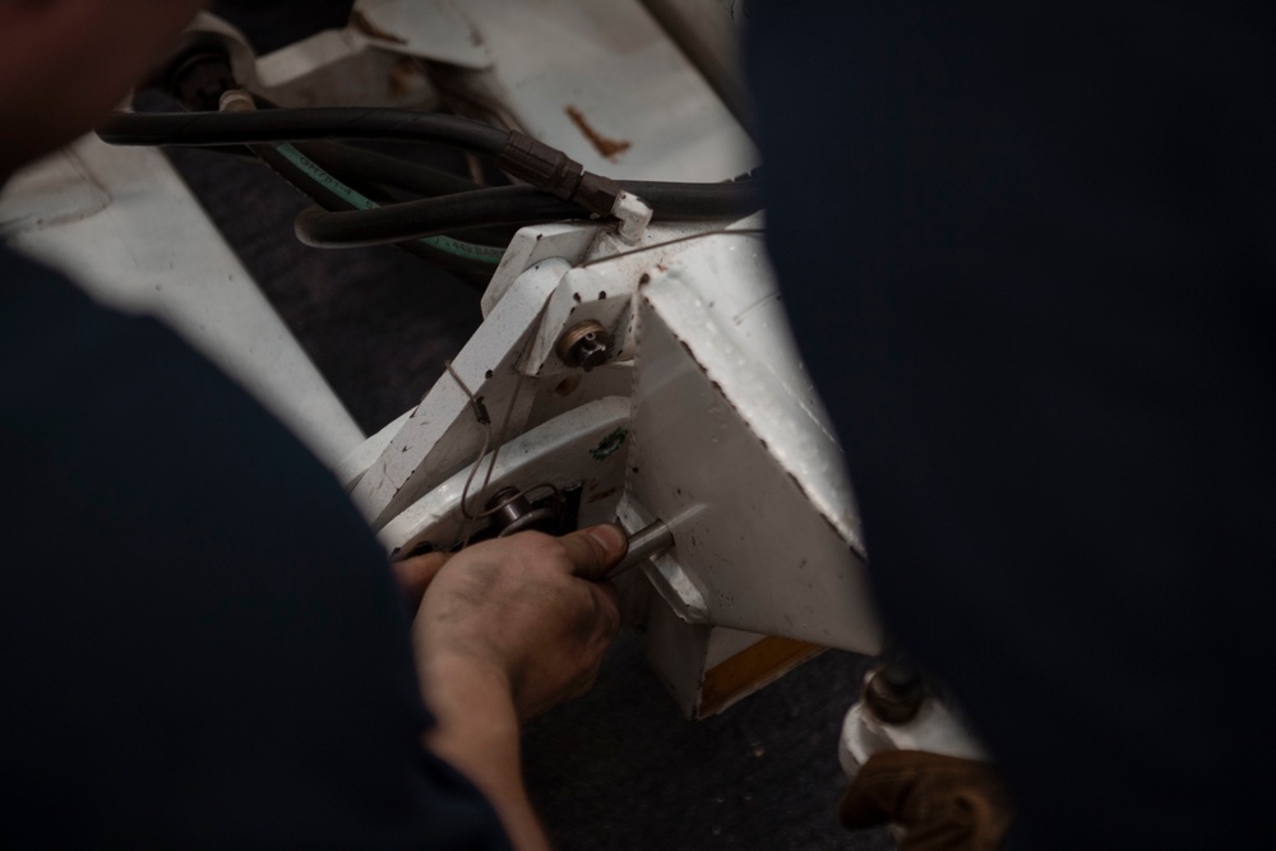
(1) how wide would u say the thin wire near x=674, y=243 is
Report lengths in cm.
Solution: It's about 0.2 cm across.
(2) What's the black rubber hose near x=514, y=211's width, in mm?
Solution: Looks like 21 mm.
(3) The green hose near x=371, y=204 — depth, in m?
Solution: Looks like 1.258 m.
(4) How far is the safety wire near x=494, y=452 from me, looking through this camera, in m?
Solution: Around 1.148 m.
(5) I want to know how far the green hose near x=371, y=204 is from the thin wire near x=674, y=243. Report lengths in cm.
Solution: Somewhere around 25.4 cm.
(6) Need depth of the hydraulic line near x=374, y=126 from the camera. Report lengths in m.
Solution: Looks like 1.141 m.
